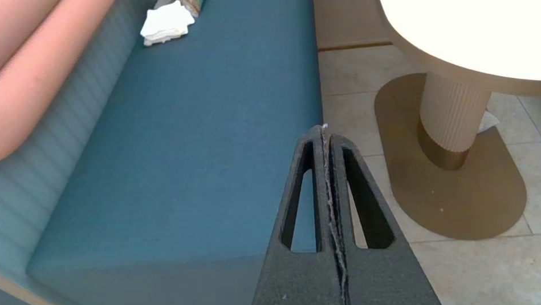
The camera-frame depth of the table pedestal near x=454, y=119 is 101.7 centimetres.
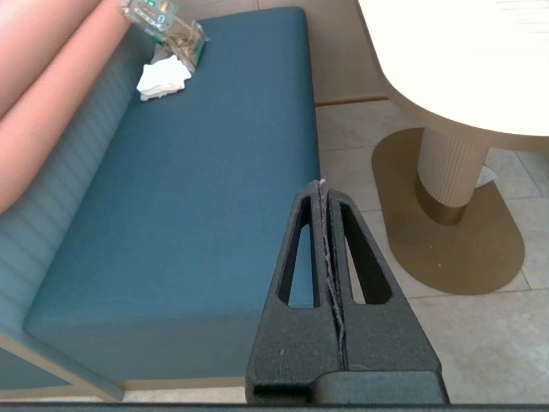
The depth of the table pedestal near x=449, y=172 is 102.6 centimetres.
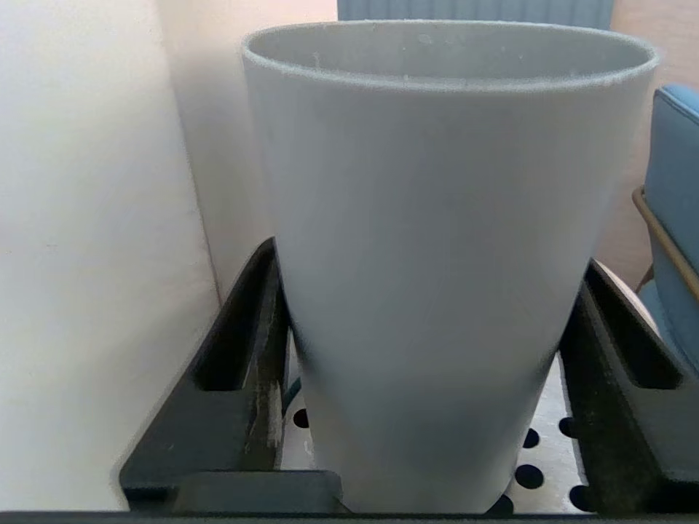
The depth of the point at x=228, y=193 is 12.1 centimetres.
